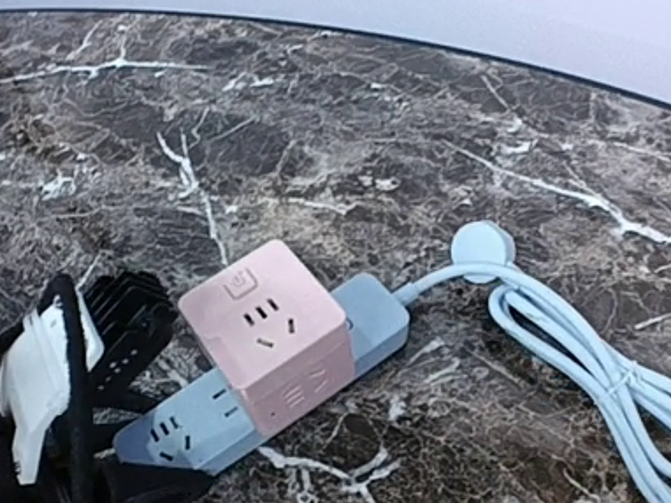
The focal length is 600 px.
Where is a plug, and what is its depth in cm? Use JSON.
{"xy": [269, 326], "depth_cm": 26.8}
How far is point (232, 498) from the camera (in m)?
0.32
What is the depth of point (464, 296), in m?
0.36
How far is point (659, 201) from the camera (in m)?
0.38
